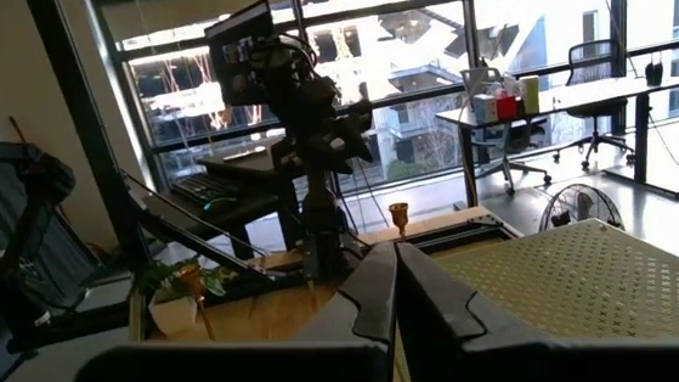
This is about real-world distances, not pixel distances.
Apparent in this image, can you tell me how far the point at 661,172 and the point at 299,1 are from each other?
335.6 cm

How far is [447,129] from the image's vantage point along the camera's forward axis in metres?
3.733

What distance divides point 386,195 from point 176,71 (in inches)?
87.57

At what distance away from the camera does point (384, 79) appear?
361.5 centimetres

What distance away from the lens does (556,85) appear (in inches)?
148.64

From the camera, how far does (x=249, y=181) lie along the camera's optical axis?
53.70 inches

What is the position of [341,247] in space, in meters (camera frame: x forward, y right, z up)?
(0.833, 0.007, -0.119)

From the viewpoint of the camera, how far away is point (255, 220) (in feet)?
4.305

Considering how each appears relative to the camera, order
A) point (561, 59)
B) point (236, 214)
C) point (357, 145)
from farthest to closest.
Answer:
point (561, 59), point (236, 214), point (357, 145)

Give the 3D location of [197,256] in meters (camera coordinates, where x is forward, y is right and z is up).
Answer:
(0.815, -0.287, -0.132)

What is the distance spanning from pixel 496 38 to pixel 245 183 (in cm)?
318.6

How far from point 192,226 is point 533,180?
10.490 feet

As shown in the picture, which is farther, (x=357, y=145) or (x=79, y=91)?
(x=79, y=91)

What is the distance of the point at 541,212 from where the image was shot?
111.13 inches

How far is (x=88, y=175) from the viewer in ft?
11.624

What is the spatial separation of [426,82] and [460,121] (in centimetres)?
120.4

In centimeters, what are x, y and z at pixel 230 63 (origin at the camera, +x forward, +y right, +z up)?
(156.1, -42.6, 49.7)

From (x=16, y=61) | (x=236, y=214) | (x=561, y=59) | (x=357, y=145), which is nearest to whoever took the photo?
(x=357, y=145)

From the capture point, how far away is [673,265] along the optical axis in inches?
14.90

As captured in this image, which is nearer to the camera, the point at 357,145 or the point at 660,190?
the point at 357,145

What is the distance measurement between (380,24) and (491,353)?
376.7 centimetres

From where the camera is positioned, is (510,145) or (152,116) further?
(152,116)

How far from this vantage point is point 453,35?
11.606 ft
